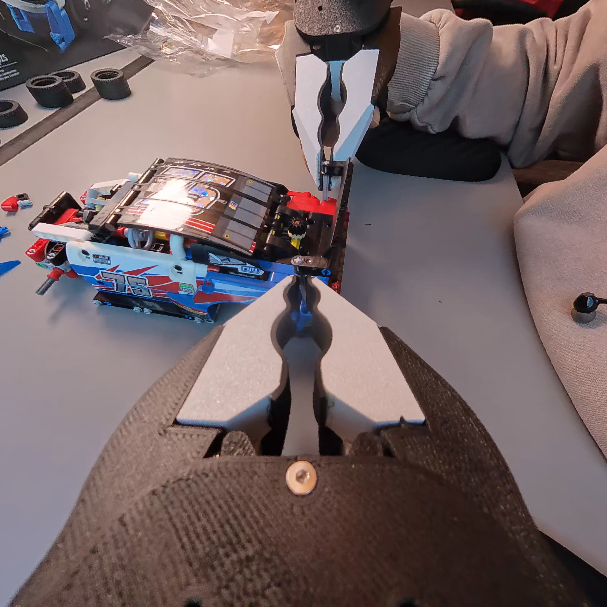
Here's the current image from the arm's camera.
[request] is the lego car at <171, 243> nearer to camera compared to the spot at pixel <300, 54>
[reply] yes
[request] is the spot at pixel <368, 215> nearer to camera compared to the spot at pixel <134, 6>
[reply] yes
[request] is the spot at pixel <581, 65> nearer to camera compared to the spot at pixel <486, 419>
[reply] no
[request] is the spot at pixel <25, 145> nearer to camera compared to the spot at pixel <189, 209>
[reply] no
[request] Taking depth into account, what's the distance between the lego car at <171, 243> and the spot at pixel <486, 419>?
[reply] 239 mm
